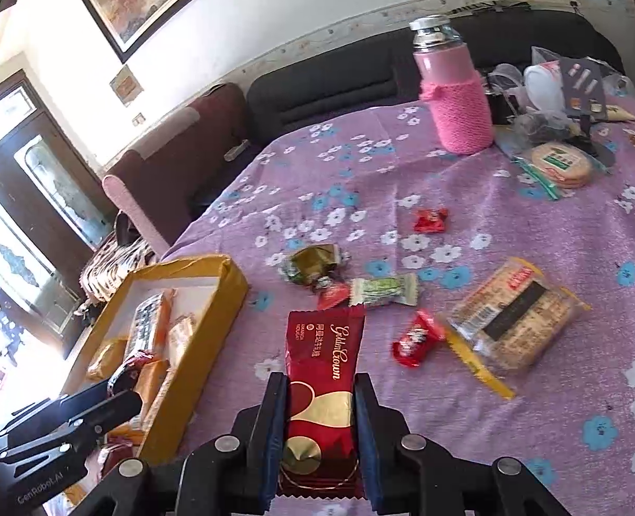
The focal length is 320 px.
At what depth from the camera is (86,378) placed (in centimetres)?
34.3

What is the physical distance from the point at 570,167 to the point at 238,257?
42.9 centimetres

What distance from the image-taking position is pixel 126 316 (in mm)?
421

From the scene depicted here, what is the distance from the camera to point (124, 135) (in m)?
2.394

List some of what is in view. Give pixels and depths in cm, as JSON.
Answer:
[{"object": "glossy oblong bar", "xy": [322, 395], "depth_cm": 10.3}]

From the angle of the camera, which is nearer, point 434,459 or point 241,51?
point 434,459

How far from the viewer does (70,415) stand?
0.162m

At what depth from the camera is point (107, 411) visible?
15.5cm

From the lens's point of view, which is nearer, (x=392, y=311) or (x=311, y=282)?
(x=392, y=311)

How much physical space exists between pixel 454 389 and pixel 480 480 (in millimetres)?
144

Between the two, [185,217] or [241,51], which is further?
[241,51]

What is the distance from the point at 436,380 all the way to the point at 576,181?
26.6 cm

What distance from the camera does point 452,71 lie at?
313mm

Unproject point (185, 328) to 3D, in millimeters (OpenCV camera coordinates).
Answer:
(-151, 77, 339)

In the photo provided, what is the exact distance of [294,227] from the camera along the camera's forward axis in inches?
16.25

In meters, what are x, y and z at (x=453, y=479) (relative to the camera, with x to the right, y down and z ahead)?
(0.033, 0.051, 0.058)

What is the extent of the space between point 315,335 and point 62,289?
3413 millimetres

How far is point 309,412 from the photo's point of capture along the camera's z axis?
3.88 inches
